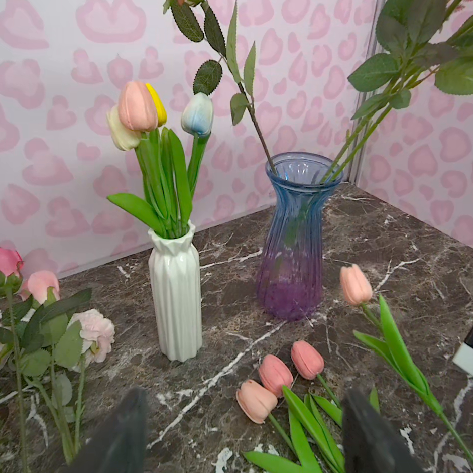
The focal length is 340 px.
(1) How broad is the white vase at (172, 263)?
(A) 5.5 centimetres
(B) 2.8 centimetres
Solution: (A)
